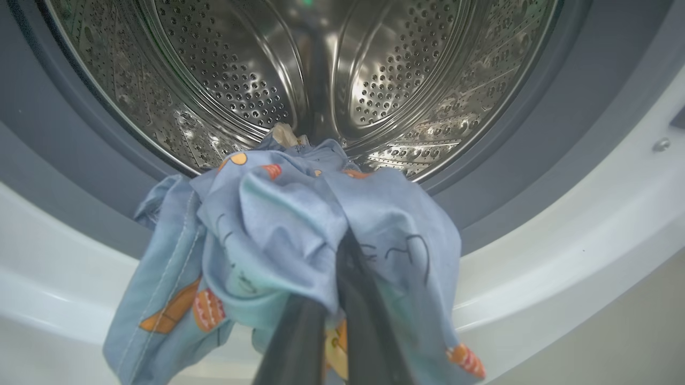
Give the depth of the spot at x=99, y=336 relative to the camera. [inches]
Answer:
around 6.3 inches
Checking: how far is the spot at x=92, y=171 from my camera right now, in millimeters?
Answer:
around 156 millimeters
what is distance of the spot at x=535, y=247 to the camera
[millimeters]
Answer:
around 182 millimeters
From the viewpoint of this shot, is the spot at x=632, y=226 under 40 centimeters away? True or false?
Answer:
true
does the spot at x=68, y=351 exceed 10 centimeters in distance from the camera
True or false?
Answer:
true
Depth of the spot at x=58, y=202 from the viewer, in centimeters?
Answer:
around 12.1 centimeters
